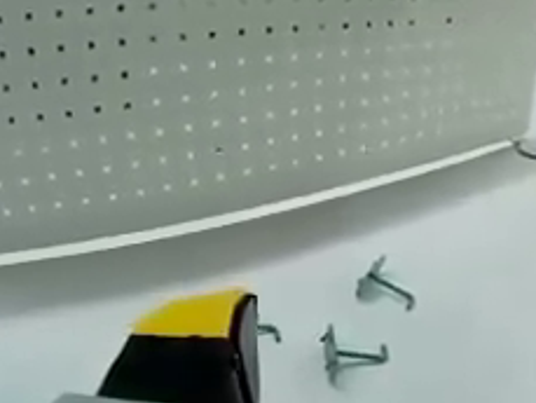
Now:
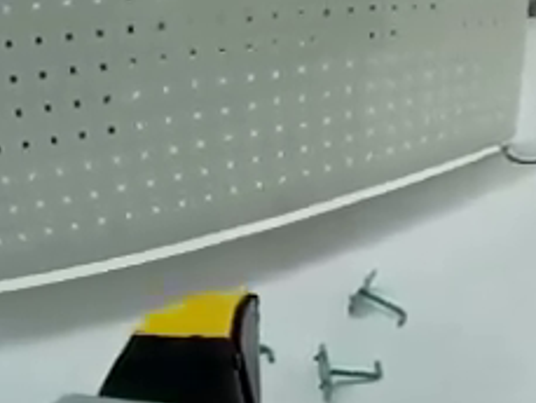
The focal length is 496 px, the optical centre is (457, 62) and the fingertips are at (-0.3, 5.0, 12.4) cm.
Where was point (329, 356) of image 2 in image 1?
[336, 337]
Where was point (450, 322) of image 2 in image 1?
[458, 312]
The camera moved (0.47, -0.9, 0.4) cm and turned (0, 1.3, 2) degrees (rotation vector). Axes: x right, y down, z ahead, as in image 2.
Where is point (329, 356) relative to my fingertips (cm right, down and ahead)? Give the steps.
Same point in image 1: (336, 337)
Lens distortion: too large to triangulate
Depth by eye ≈ 29.3 cm
Right of the camera ≈ -8.8 cm
Down from the camera ≈ 20.4 cm
From the fingertips = (right, down, depth) - fingertips = (-8.8, 20.4, 29.3) - (-0.3, 5.0, 12.4) = (-8.5, 15.4, 16.9) cm
Between the fingers? no
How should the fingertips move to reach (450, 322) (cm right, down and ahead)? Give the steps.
Same point in image 1: (458, 312)
Lens distortion: too large to triangulate
Depth by eye ≈ 34.1 cm
Right of the camera ≈ -0.5 cm
Down from the camera ≈ 19.7 cm
From the fingertips = (right, down, depth) - fingertips = (-0.5, 19.7, 34.1) - (-0.3, 5.0, 12.4) = (-0.2, 14.7, 21.7) cm
Between the fingers? no
